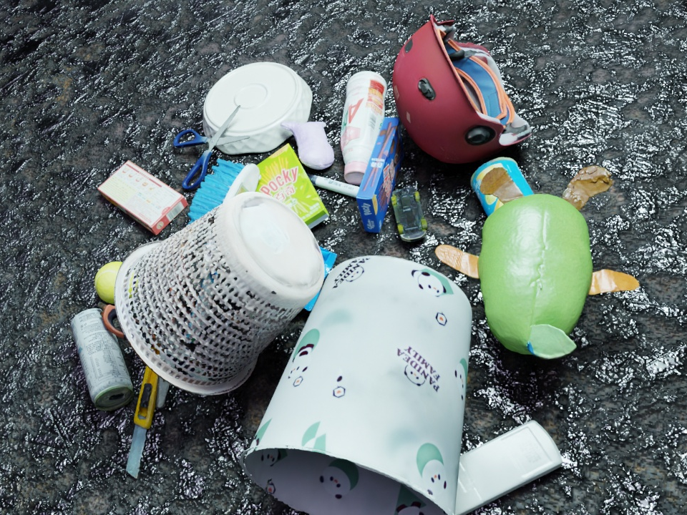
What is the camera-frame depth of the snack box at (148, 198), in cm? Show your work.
Edges: (111, 173), (173, 219)
Actual size parallel to the image plane ~ 13.1 cm
Apparent size = sqrt((173 - 111)**2 + (219 - 173)**2) = 77 px
Focal length ~ 660 px
Distance = focal length * actual size / apparent size = 660 * 13.1 / 77 = 112.3 cm
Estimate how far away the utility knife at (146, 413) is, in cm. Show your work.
Edges: (157, 374), (131, 476)
Actual size parallel to the image plane ~ 14.6 cm
Apparent size = sqrt((157 - 131)**2 + (476 - 374)**2) = 105 px
Distance = focal length * actual size / apparent size = 660 * 14.6 / 105 = 91.8 cm
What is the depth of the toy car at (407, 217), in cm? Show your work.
Edges: (403, 187), (416, 241)
Actual size parallel to the image plane ~ 8.0 cm
Apparent size = sqrt((416 - 403)**2 + (241 - 187)**2) = 56 px
Distance = focal length * actual size / apparent size = 660 * 8.0 / 56 = 94.3 cm
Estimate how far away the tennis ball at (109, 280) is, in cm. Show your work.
Edges: (115, 261), (107, 303)
Actual size parallel to the image plane ~ 6.6 cm
Apparent size = sqrt((115 - 107)**2 + (303 - 261)**2) = 43 px
Distance = focal length * actual size / apparent size = 660 * 6.6 / 43 = 101.3 cm
